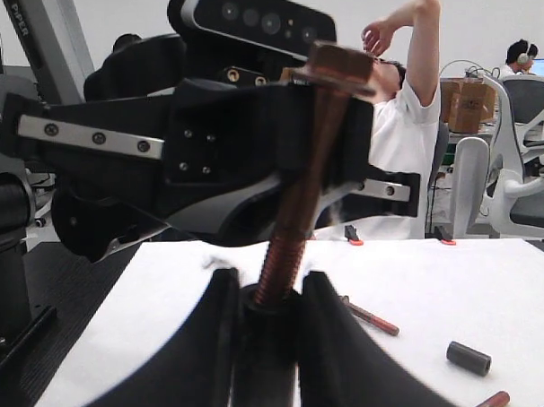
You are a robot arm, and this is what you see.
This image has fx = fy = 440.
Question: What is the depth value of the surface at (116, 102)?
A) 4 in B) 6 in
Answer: B

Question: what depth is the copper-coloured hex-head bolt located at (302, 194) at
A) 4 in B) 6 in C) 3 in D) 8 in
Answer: A

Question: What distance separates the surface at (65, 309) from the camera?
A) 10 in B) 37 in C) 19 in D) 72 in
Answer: C

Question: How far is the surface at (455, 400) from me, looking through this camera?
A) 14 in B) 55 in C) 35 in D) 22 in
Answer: A

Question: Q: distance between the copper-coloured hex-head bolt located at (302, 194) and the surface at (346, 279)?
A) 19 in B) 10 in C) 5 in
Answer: A

